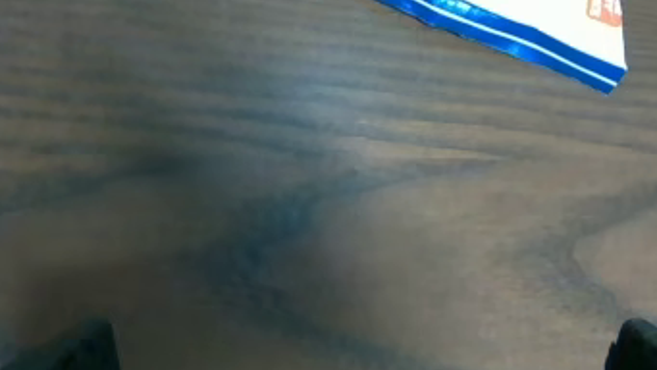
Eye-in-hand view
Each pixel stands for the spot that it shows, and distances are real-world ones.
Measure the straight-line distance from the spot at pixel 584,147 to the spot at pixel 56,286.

7.4 inches

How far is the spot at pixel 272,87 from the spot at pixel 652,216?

5.9 inches

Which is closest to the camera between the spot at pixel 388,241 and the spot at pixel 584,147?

the spot at pixel 388,241

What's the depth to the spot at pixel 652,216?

9.2 inches

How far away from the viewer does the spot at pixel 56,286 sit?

7.0 inches

